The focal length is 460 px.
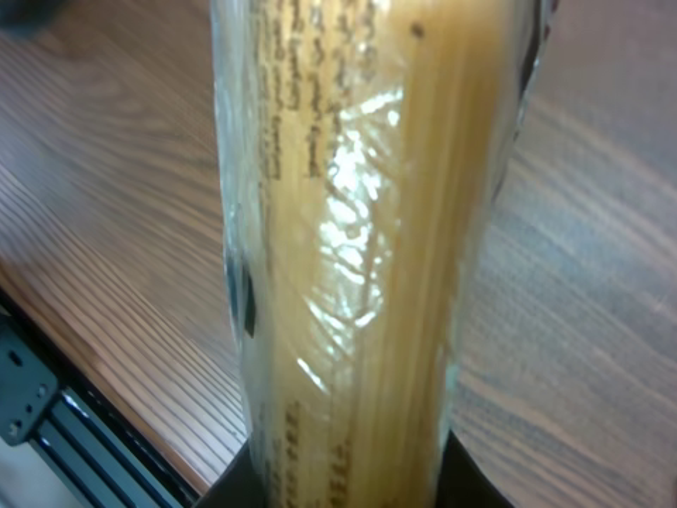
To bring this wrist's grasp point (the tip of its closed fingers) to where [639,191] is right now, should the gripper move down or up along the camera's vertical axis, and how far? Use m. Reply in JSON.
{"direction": "up", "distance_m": 0.073}

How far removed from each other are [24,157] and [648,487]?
0.54 metres

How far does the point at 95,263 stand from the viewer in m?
0.38

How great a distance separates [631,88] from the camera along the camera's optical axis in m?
0.28

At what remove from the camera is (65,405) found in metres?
0.36

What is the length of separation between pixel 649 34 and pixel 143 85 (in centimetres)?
37.0

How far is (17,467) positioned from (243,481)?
0.43 m

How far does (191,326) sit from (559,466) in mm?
270

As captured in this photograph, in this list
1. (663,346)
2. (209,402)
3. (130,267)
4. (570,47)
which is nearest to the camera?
(663,346)

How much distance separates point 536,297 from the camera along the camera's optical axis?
284mm

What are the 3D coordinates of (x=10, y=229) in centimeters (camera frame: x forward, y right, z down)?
(41.3, -29.2, -2.2)

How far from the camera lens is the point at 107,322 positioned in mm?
376

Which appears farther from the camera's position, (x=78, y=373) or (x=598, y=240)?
(x=78, y=373)

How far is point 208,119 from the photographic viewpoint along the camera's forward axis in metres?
0.36

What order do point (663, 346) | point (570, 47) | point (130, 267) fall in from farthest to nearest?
point (130, 267)
point (570, 47)
point (663, 346)

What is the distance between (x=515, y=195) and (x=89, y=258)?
0.34 metres

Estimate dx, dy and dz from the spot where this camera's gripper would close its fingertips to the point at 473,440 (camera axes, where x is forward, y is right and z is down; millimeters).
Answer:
(195, 84, 85)

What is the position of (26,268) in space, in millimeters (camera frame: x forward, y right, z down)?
(404, -272, 13)

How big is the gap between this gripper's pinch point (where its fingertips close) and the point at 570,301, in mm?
231

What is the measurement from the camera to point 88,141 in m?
0.39

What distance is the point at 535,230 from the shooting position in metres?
0.29

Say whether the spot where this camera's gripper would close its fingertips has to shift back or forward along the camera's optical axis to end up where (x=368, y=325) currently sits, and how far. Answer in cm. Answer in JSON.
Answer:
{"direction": "back", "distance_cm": 3.9}

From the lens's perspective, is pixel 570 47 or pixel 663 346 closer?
pixel 663 346

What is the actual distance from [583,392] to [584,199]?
0.12 metres

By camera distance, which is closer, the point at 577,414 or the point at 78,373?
the point at 577,414

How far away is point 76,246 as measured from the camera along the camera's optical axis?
39.0 centimetres

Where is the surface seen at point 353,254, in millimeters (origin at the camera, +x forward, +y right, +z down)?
(54, 2, 0)
